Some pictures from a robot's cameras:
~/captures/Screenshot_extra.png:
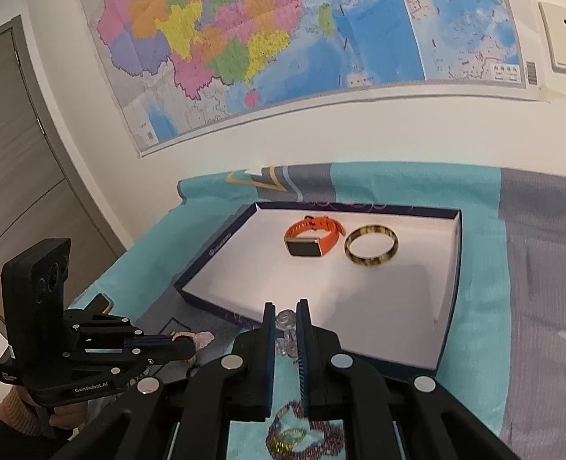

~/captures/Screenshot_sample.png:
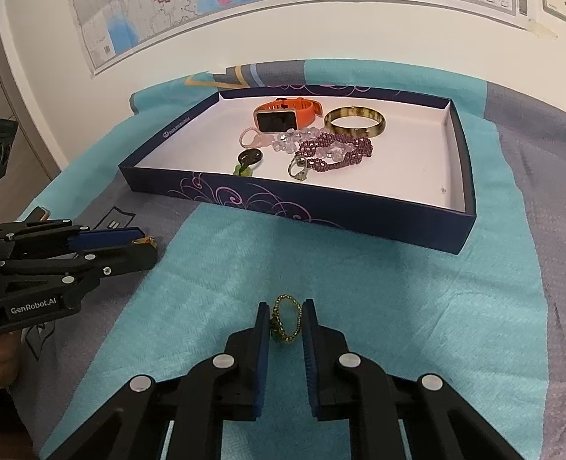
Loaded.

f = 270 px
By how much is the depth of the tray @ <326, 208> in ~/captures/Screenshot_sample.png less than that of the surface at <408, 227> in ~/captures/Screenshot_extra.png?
13.4 cm
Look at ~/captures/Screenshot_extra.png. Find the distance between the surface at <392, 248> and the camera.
26.7 cm
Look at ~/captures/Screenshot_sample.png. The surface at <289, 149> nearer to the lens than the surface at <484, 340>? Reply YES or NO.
NO
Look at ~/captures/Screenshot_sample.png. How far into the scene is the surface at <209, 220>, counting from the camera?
19.2 cm
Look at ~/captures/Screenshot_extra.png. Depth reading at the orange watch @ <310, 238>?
30.2 cm
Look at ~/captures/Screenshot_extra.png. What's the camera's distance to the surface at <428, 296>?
21.5 cm
